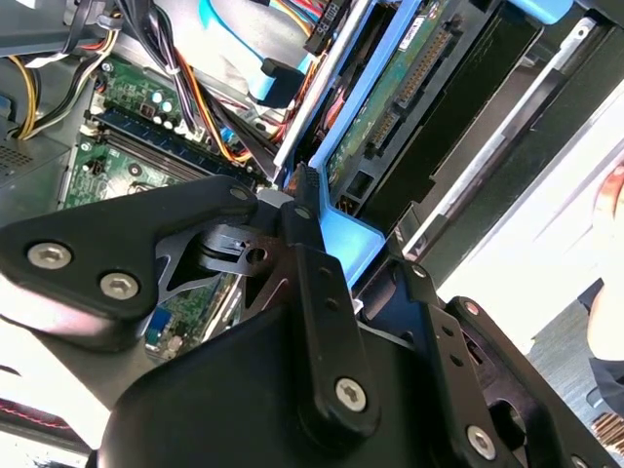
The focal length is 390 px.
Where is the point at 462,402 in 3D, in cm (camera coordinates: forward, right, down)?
(7.3, 2.9, 3.2)

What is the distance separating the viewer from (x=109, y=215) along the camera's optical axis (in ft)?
0.26

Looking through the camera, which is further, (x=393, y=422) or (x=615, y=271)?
(x=615, y=271)

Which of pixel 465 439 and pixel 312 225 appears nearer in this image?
pixel 465 439

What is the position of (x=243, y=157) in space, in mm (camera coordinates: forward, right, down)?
(298, -52, -57)

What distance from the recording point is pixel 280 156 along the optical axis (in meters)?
0.20

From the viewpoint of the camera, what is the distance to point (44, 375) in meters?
0.06

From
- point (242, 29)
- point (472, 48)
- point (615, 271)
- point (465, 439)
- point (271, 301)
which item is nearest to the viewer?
point (465, 439)

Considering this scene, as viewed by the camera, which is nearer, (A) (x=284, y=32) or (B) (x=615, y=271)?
(A) (x=284, y=32)

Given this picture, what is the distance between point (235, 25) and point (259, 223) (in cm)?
24.9

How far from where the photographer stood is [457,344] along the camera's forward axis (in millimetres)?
90

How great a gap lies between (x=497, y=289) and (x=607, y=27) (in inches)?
12.62

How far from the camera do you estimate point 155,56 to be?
0.24 m

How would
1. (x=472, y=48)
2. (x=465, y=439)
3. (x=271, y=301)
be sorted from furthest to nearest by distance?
(x=472, y=48) > (x=271, y=301) > (x=465, y=439)

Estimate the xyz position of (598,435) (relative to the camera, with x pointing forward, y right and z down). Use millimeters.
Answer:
(1796, 1350, 957)

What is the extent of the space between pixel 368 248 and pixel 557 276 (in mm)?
363

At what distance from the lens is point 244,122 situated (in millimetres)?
272

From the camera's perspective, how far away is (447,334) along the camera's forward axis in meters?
0.09

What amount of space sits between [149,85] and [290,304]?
0.29m

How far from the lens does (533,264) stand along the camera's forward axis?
40.3 cm

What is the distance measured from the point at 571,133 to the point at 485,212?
0.05 metres

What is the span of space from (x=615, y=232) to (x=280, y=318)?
393 mm

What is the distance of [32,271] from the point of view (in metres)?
0.06
